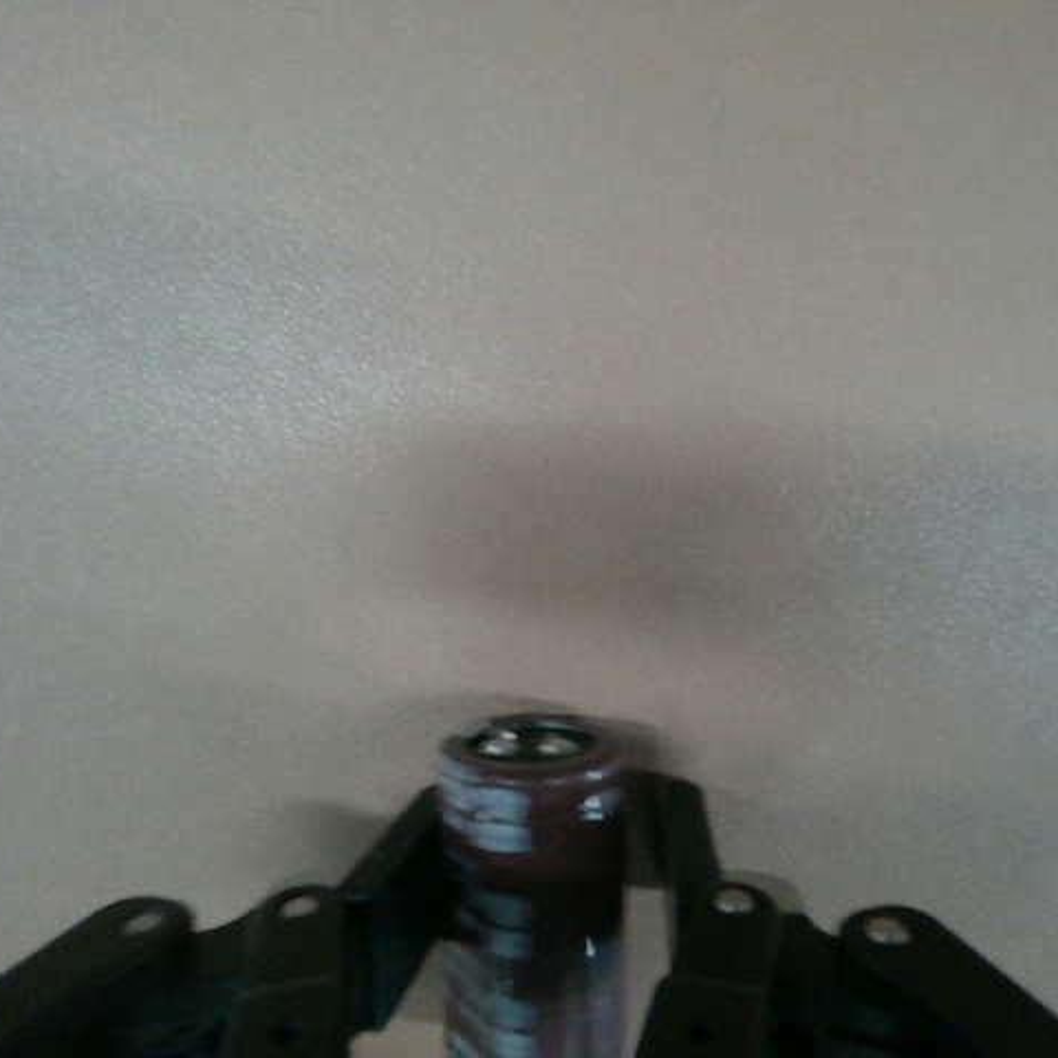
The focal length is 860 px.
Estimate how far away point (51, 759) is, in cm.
15.1
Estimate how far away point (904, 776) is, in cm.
15.8
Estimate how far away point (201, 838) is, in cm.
15.4
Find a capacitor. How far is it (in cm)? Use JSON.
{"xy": [530, 783], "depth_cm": 12.8}
